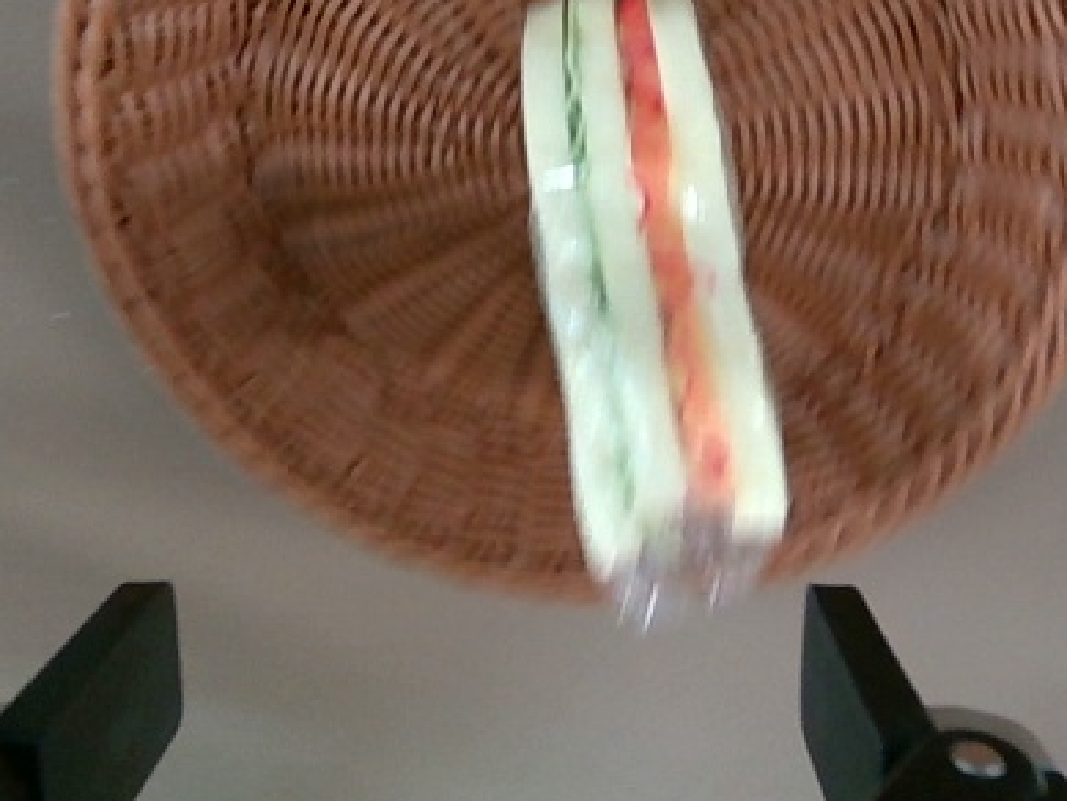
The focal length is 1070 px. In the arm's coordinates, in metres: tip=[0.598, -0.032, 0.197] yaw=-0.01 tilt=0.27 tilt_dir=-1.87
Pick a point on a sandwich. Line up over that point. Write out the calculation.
Sandwich: pixel (651, 311)
Spot straight below the gripper: (561, 283)
Gap right in the picture ~ 0.022 m
Gap up in the picture ~ -0.003 m
Picture right, in the arm's axes = (cos(yaw), sin(yaw)) = (cos(-0.01), sin(-0.01)) = (1.000, -0.010)
Picture up, in the arm's axes = (-sin(yaw), cos(yaw)) = (0.010, 1.000)
Move = gap right * picture right + gap up * picture up = 0.022 * (1.000, -0.010) + (-0.003) * (0.010, 1.000) = (0.022, -0.003) m
Goal = tip + move = (0.598, -0.032) + (0.022, -0.003) = (0.620, -0.035) m
Distance to move = sqrt(0.022**2 + (-0.003)**2) = 0.022 m
Lined up already (within 0.02 m)? 0.022 >= 0.02, so no
